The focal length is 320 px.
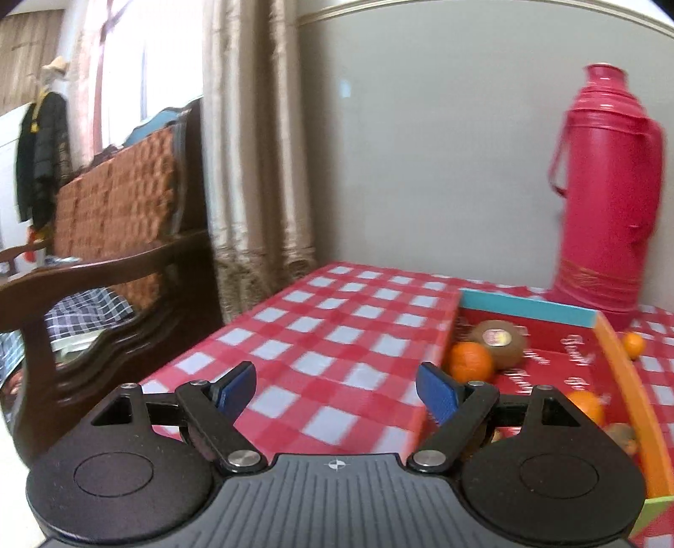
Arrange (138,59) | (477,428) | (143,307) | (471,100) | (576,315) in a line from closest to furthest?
(477,428)
(576,315)
(471,100)
(143,307)
(138,59)

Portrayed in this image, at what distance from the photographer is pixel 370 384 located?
26.8 centimetres

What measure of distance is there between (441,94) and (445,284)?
33.2cm

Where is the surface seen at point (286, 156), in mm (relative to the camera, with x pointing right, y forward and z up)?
(-95, 562, 221)

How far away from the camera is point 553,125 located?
1.272 ft

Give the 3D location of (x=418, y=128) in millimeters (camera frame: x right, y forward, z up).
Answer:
(144, 511, 261)

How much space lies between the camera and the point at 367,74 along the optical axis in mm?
519

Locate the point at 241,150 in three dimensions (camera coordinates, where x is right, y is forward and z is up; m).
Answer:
(-0.171, 0.522, 0.225)

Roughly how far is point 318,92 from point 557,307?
57.5cm

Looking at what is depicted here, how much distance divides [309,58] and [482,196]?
452 mm

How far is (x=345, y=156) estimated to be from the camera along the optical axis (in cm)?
59.5

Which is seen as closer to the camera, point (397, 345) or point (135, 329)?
point (397, 345)

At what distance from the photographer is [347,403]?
0.807 ft

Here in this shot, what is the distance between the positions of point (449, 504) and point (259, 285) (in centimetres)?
57.2

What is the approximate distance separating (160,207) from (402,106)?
1.861 ft

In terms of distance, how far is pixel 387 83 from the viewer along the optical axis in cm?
50.7

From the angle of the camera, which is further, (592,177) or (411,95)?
(411,95)

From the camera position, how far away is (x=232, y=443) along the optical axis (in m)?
0.063

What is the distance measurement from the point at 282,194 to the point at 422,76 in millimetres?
345

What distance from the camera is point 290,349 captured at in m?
0.327

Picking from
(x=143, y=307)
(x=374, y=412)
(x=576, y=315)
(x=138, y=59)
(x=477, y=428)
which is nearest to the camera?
(x=477, y=428)

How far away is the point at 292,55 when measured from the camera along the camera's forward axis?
1.646ft

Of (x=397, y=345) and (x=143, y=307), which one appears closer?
(x=397, y=345)
